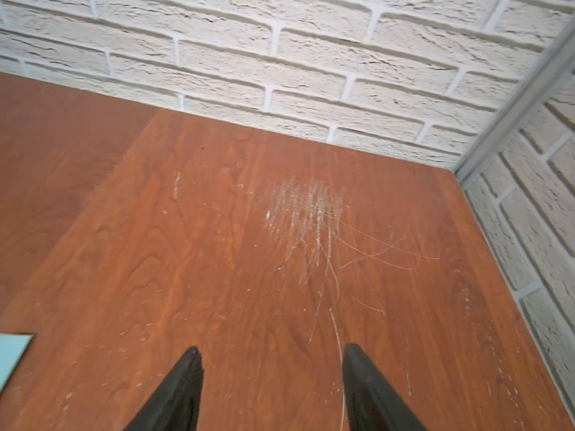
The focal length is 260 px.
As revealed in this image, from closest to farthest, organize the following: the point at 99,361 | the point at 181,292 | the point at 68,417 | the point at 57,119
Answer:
the point at 68,417 → the point at 99,361 → the point at 181,292 → the point at 57,119

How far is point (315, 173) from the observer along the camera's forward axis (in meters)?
0.45

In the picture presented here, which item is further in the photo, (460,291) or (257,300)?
(460,291)

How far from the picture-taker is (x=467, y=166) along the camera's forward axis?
1.757ft

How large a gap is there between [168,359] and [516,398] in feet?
1.19

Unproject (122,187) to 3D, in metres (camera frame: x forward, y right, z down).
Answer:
(0.353, -0.237, -0.037)

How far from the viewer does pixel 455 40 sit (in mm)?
412

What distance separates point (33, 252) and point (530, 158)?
0.71 metres

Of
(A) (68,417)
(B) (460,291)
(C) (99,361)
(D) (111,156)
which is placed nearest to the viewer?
(A) (68,417)

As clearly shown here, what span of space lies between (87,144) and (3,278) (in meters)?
0.22

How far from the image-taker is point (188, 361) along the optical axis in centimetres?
8.2

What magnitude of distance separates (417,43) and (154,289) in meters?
0.51

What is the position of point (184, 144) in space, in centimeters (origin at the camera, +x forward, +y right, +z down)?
(43.4, -18.0, -11.5)

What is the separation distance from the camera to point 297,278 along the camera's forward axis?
12.65 inches

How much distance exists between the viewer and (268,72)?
0.46 m

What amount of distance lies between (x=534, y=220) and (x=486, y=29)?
0.28 m

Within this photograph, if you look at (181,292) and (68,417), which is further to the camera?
(181,292)

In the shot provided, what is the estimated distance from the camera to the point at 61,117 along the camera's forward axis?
41.9 cm

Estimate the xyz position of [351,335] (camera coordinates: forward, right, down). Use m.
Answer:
(0.293, 0.069, 0.125)

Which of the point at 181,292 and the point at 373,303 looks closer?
the point at 181,292

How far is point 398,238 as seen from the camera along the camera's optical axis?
1.294 feet

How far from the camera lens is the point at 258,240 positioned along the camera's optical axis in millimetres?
344

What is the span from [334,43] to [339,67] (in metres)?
0.04
